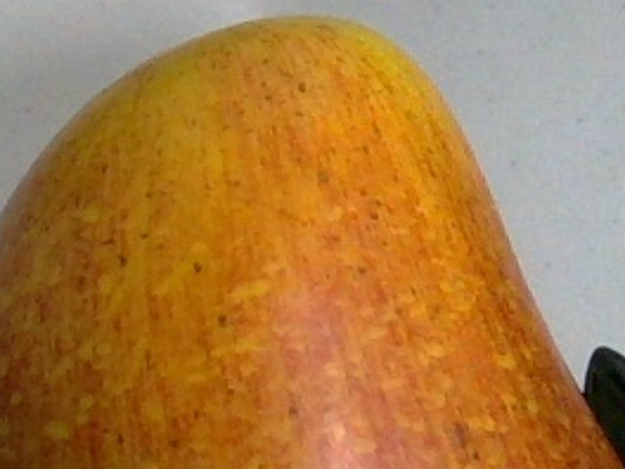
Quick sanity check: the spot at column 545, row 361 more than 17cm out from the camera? no
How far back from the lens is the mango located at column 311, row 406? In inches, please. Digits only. 2.6
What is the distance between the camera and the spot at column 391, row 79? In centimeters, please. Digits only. 8.5
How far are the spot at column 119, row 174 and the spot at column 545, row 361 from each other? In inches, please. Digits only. 1.5
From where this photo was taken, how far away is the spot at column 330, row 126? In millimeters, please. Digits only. 77
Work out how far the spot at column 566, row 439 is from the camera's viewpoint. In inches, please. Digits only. 3.0
